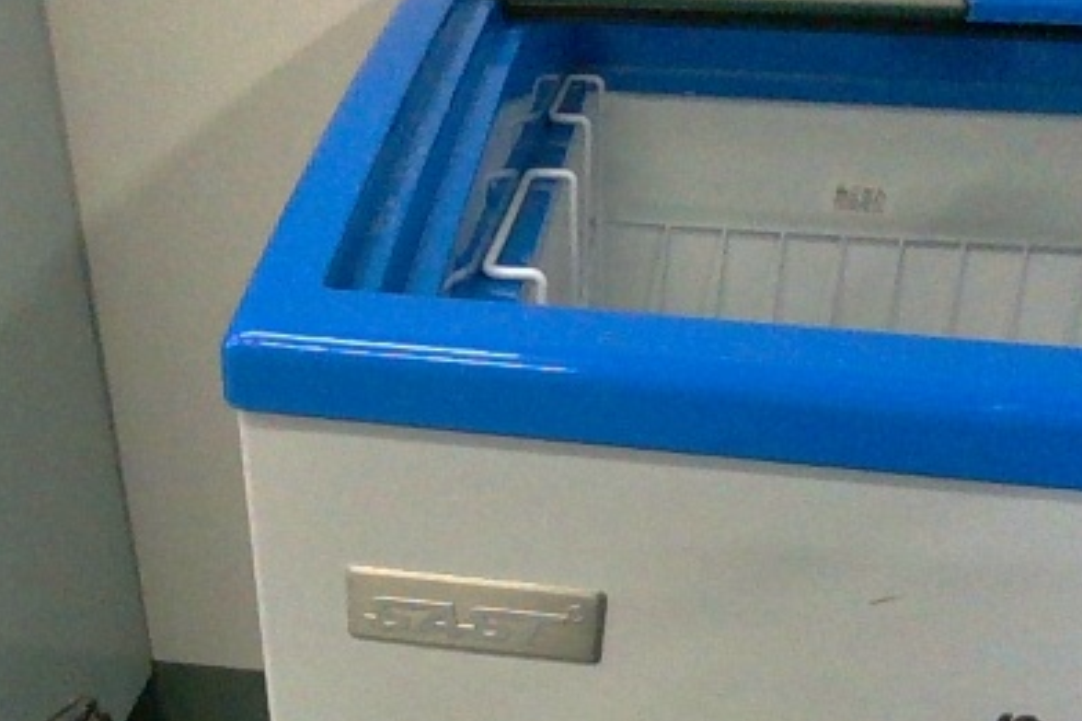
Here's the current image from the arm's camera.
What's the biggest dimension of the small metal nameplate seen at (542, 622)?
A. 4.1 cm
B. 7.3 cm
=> B. 7.3 cm
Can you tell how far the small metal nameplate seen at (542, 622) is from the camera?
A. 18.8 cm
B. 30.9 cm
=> B. 30.9 cm
